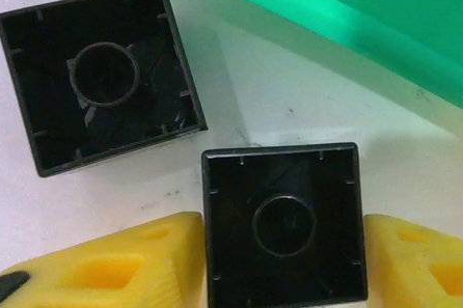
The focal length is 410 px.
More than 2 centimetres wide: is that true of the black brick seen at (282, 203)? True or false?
True.
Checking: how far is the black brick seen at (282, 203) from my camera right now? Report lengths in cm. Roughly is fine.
About 9 centimetres.
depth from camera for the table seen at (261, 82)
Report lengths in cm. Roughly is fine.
About 11 centimetres.
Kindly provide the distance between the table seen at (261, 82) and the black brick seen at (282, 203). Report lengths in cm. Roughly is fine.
About 3 centimetres.
